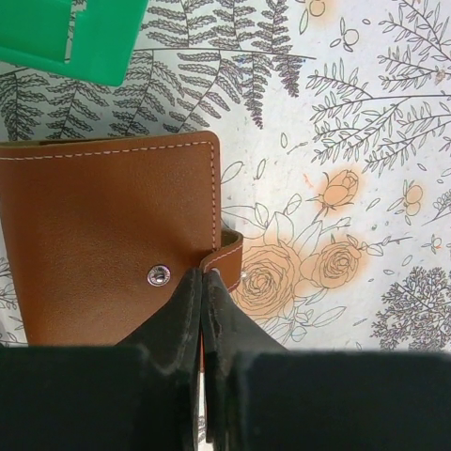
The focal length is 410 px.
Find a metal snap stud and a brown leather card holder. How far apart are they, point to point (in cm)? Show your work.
Metal snap stud: at (158, 277), depth ≈ 15.6 cm
Brown leather card holder: at (111, 201), depth ≈ 14.1 cm
Offset across the image ≈ 3.2 cm
Depth offset = 15.6 - 14.1 = 1.5 cm
Total distance = √(offset across the image² + depth offset²) = √(3.2² + 1.5²) = 3.5 cm
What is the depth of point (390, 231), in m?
0.208
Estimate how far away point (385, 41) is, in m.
0.169
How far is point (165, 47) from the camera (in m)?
0.144
